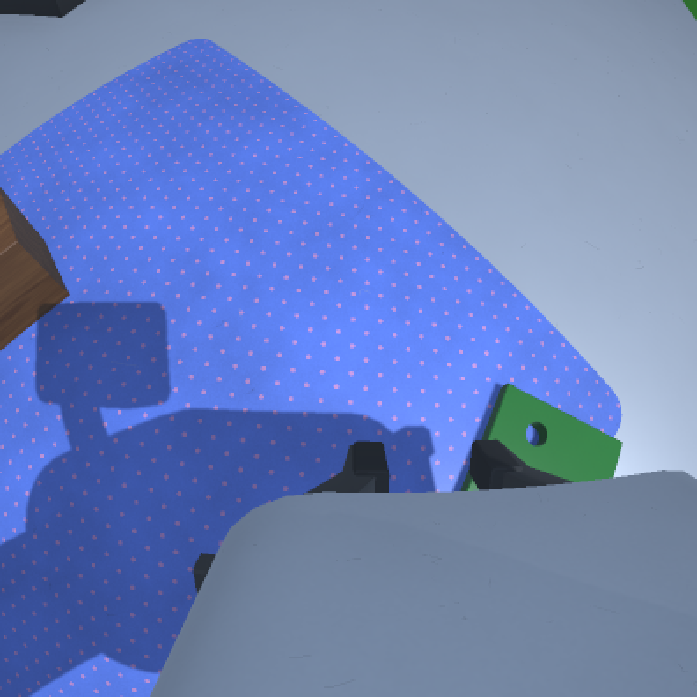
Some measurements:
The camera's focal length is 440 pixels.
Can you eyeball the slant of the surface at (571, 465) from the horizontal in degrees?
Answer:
0
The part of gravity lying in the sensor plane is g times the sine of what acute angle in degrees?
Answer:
19
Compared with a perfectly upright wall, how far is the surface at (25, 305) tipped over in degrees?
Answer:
0
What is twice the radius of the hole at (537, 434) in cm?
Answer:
1.0
